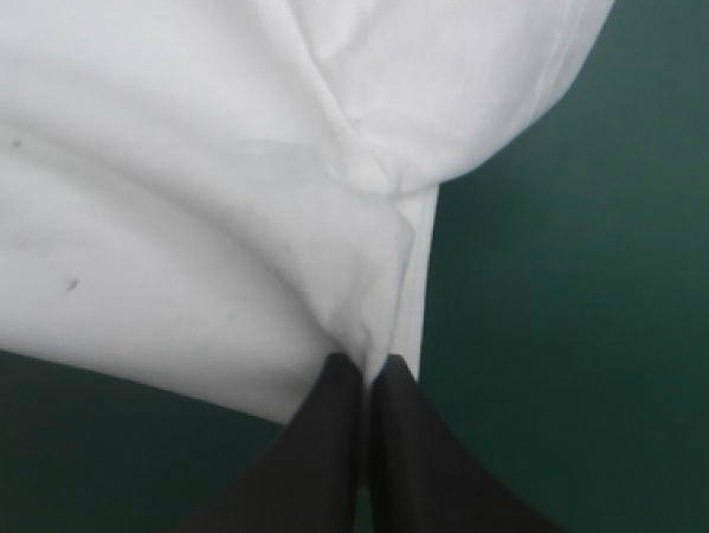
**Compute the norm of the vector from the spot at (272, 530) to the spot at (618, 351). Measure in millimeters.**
164 mm

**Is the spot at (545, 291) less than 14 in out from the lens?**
yes

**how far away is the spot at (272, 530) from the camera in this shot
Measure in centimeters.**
6.4 cm

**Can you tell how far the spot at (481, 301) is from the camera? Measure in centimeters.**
19.5 cm

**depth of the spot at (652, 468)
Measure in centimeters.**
20.6 cm

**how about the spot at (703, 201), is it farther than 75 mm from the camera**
yes

